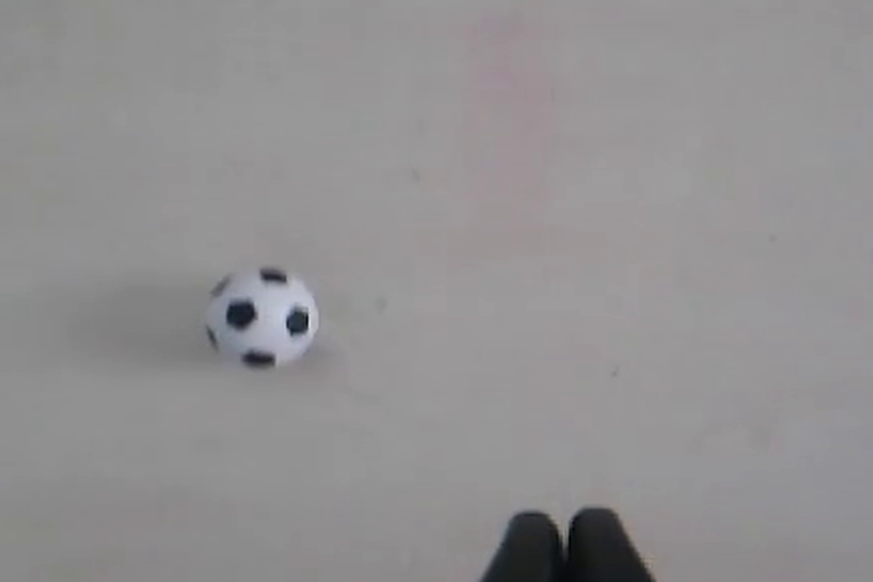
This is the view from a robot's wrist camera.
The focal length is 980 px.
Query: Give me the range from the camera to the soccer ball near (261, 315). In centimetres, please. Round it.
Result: Approx. 32 cm.
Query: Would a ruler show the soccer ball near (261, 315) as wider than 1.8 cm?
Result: Yes.
